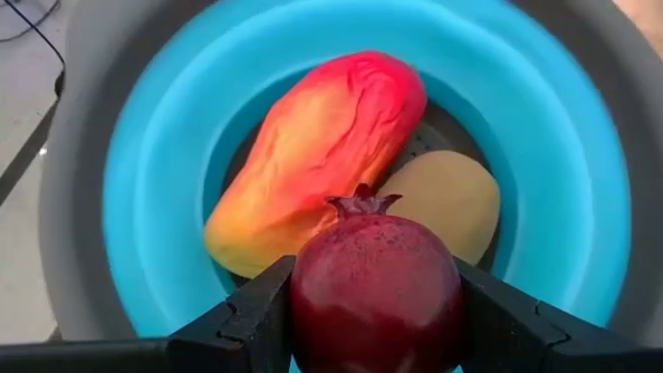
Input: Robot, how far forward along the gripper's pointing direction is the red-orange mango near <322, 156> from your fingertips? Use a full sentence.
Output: In the pointing direction, the distance still to close between the jaws and the red-orange mango near <322, 156> is 39 millimeters.
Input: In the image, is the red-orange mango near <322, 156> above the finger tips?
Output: Yes.
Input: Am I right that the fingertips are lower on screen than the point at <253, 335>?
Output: No.
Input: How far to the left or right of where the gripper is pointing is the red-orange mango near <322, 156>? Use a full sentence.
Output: The side-to-side move that centers the gripper on the red-orange mango near <322, 156> is 15 millimeters left.
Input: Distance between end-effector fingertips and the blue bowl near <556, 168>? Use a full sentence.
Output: Distance from the claw tips to the blue bowl near <556, 168> is estimated at 87 millimeters.
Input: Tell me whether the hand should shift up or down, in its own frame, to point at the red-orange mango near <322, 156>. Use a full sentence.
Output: In the end effector's frame, the vertical direction toward the red-orange mango near <322, 156> is up.
